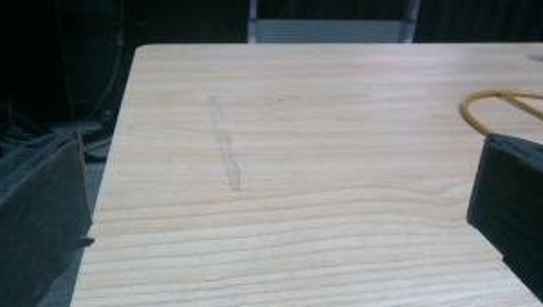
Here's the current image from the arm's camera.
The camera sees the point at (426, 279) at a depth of nineteen centimetres.
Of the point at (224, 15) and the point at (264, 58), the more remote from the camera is the point at (224, 15).
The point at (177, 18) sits one hundred fifty-four centimetres from the camera.
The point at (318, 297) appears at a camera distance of seventeen centimetres.
